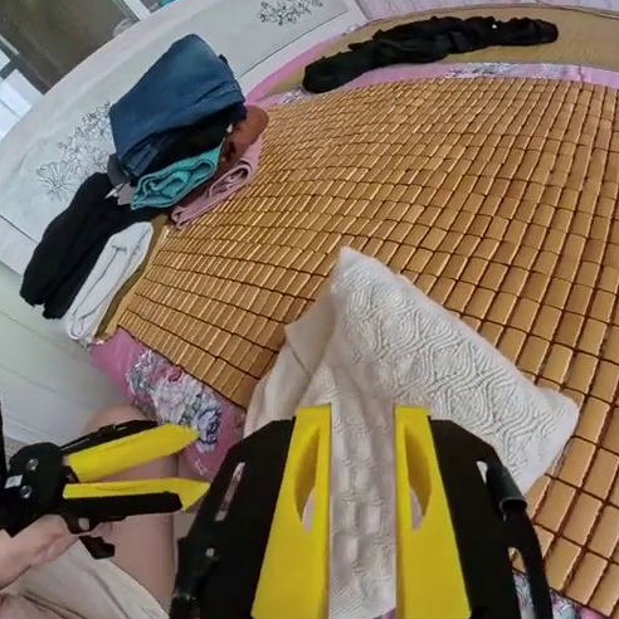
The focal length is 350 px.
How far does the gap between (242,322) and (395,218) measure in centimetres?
24.0

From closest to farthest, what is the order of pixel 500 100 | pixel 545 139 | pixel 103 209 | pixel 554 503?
1. pixel 554 503
2. pixel 545 139
3. pixel 500 100
4. pixel 103 209

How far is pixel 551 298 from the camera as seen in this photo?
28.4 centimetres

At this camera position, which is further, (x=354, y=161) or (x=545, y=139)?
(x=354, y=161)

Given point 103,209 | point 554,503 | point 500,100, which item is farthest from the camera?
point 103,209

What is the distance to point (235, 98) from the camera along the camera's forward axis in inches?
24.42

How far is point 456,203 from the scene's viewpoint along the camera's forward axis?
421 mm

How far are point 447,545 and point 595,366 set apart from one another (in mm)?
270

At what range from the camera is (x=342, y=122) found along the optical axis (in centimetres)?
72.3

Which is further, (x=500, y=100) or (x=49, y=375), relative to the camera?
(x=49, y=375)

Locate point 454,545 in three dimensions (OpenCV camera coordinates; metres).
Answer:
(0.029, 0.047, 0.056)

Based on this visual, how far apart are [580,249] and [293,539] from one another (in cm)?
38.4

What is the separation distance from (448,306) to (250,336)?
242 millimetres

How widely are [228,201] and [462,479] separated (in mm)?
745

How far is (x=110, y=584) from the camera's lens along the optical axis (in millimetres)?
285

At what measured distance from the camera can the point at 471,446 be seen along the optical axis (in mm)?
85

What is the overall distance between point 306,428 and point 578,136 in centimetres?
57.0

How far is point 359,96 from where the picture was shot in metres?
0.794

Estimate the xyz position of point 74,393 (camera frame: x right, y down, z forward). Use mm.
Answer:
(-911, 259, 1191)

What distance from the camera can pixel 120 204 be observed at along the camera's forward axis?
732 millimetres

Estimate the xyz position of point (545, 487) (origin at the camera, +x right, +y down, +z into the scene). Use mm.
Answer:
(173, 122, 196)

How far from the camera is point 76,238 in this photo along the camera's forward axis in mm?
666

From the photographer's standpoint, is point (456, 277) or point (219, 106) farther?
point (219, 106)
